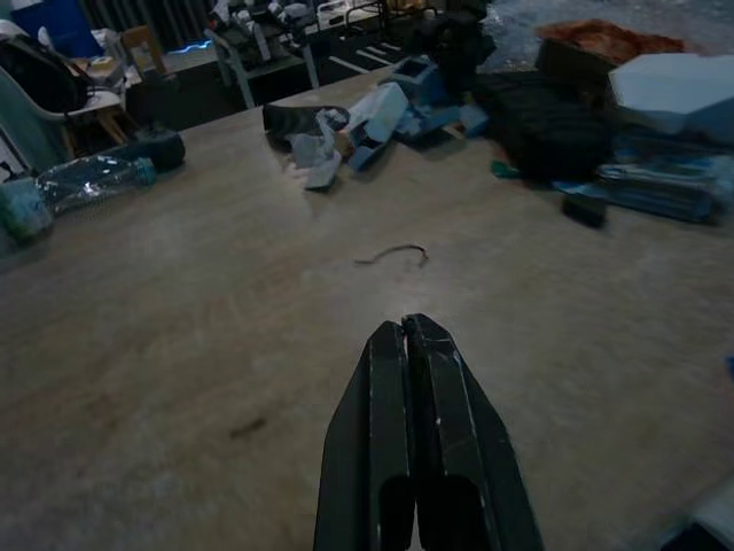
> i need the depth for the spot at column 194, row 481
Give it in millimeters.
215 mm
> Can you tell how far the spot at column 225, row 435 is from the camera (millimeters)?
232 mm
> How far does the camera sit from the spot at column 637, row 256 (millimeters)?
284 mm
> What depth does the camera see the spot at column 397, row 77 at (millimeters)?
535 mm
> Please identify which of the spot at column 270, row 423 and the spot at column 649, row 165 is nearest the camera.
the spot at column 270, row 423
> How much distance separates the camera from the spot at column 186, row 250 (millimeters)?
380 mm
> Tell me how far it is between the spot at column 186, row 250 and the spot at column 225, row 435. Give it in millimeters.
193 mm
> Give the 3D distance separating the spot at column 194, row 481 and the spot at column 397, row 77. Give it in millimeters.
464 mm
